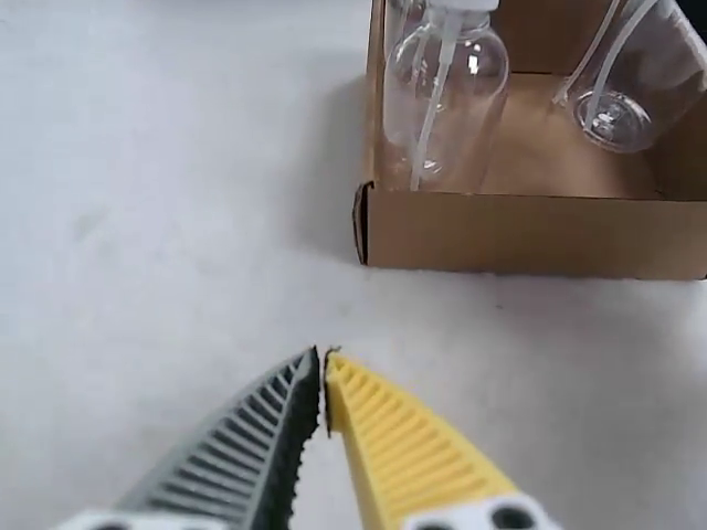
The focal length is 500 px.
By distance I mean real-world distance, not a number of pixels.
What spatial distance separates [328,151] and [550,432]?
18.7 cm

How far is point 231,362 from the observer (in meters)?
0.215

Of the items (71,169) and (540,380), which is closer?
(540,380)

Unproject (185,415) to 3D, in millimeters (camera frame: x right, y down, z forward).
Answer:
(-68, 60, 200)

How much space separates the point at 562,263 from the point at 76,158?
275 millimetres

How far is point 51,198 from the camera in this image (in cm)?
27.7

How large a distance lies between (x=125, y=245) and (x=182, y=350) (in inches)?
2.82

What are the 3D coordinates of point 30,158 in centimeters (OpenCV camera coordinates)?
(-19.4, -6.4, 29.8)

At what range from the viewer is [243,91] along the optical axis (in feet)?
1.077

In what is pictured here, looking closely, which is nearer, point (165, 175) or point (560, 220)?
point (560, 220)

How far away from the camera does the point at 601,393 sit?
7.55 inches

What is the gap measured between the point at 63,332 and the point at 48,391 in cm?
2.8

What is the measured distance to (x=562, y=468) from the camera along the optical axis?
0.586 feet

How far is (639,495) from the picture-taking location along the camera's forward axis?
6.77 inches

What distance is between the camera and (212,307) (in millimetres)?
228

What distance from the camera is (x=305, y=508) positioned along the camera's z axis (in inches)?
6.82

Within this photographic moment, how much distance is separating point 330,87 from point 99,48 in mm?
182

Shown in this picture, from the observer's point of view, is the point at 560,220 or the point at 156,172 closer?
the point at 560,220

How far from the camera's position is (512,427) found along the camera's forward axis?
0.616 ft

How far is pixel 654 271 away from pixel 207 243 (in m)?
0.209

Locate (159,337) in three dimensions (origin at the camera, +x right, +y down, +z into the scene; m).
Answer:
(-0.088, 0.033, 0.225)
